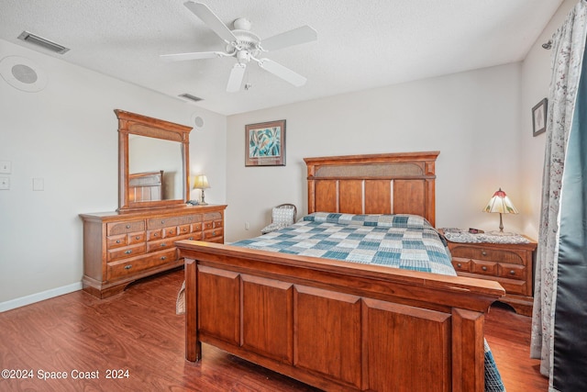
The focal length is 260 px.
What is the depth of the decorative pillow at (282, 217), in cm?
406.6
